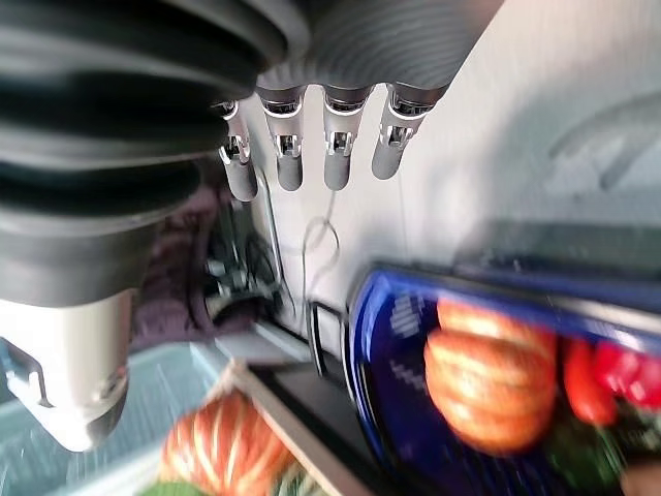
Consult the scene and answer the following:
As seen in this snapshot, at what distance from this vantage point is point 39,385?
0.07 meters

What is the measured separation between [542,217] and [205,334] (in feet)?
3.40

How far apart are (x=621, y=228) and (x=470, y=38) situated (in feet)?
1.89

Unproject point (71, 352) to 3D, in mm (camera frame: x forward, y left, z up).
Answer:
(63, 47, -17)

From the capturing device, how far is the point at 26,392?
7.1 centimetres

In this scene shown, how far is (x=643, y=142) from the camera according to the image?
1.428 feet

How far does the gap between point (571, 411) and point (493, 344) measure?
13.3 centimetres

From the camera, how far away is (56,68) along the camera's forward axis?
0.04m

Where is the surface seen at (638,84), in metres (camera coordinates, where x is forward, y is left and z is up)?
(0.422, -0.428, 0.235)

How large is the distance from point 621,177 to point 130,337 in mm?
631

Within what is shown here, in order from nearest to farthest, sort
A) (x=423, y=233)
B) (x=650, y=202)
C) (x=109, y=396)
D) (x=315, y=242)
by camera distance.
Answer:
(x=109, y=396)
(x=650, y=202)
(x=423, y=233)
(x=315, y=242)

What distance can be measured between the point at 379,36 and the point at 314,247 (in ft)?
3.42

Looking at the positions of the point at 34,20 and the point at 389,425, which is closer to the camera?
the point at 34,20

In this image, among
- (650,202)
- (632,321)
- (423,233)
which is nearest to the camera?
(632,321)

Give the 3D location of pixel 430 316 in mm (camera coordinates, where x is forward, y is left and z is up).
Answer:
(487, -173, -81)

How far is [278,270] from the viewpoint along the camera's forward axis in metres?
1.33

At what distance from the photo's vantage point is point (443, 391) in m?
0.41

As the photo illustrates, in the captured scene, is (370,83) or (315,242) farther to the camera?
(315,242)

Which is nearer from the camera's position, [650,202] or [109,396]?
[109,396]

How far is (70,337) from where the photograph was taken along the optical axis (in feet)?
0.20

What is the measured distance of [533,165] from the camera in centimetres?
54.3

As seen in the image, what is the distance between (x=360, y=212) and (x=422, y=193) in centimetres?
20.1

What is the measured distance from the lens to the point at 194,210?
3.509 ft
